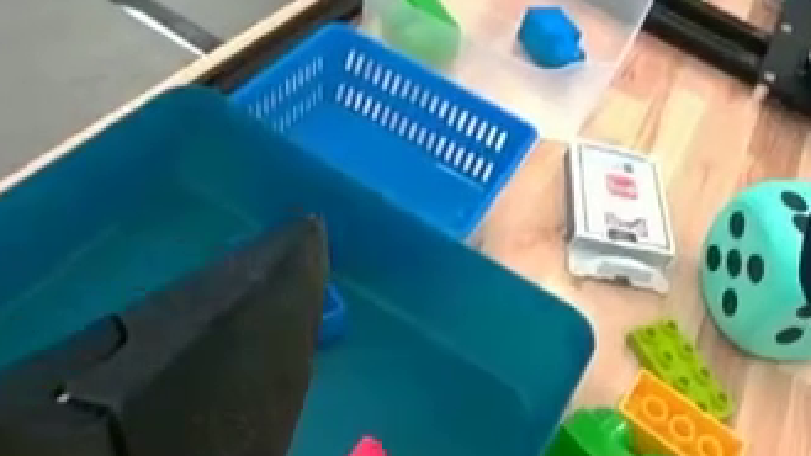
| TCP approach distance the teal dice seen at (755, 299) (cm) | 30 |
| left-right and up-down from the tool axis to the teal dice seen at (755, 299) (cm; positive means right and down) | (13, 20) |
